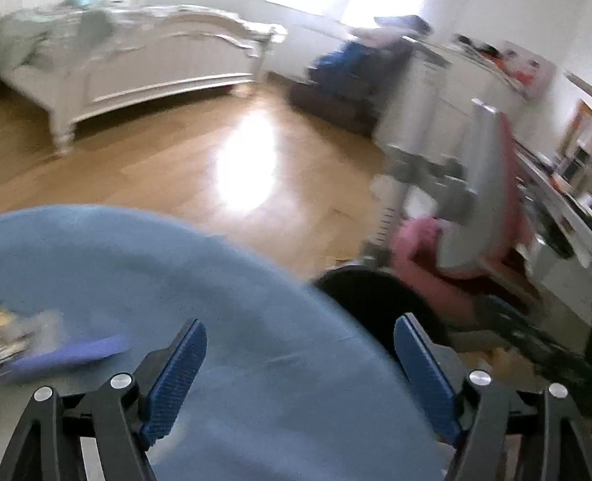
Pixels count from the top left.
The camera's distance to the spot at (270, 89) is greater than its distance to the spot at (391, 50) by 0.78 meters.
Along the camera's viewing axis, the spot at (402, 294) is 0.51 meters out.
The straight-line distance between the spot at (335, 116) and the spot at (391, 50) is 0.81 meters.
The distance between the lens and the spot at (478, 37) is 1.94 meters.
